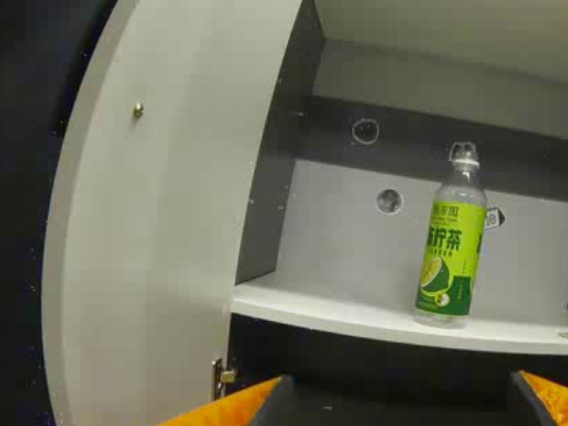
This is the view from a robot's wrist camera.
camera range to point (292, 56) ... 498 mm.
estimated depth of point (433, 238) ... 418 mm.
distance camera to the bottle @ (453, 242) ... 403 mm.
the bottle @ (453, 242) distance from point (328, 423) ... 314 mm.
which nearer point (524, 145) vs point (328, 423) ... Point (328, 423).
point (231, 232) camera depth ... 371 mm.
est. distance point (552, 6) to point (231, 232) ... 445 mm.
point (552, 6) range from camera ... 386 mm.
